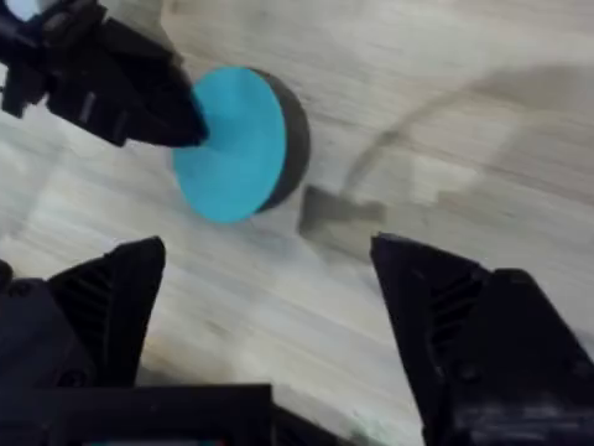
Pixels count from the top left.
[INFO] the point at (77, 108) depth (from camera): 0.284 m.
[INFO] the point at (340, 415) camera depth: 0.384 m.
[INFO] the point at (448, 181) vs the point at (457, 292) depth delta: 0.166 m.
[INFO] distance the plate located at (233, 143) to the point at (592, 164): 0.236 m.
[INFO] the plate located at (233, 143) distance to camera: 0.343 m.
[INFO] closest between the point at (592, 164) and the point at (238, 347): The point at (592, 164).
